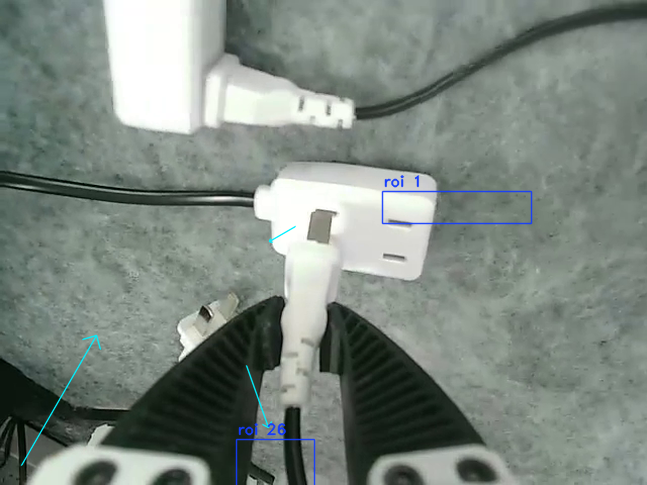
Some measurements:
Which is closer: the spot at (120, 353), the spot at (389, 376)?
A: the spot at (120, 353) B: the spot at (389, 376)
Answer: B
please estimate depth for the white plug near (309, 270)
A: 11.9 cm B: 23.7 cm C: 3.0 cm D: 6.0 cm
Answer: A
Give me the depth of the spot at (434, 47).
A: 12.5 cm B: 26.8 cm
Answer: A
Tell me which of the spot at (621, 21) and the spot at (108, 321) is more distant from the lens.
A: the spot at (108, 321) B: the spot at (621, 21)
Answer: A
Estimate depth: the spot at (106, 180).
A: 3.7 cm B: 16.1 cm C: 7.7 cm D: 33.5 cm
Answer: B
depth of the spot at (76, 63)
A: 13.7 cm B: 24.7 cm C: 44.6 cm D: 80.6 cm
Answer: A
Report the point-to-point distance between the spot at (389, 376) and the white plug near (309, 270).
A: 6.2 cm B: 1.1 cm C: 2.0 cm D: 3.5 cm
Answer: D
